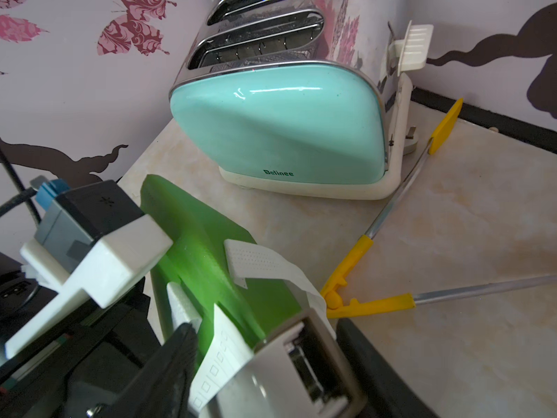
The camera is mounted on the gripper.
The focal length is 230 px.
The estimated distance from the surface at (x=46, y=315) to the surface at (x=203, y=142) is 247 millimetres.
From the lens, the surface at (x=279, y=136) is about 248 millimetres away.
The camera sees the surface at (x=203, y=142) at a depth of 318 millimetres.
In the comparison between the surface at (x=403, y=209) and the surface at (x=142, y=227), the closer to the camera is the surface at (x=142, y=227).
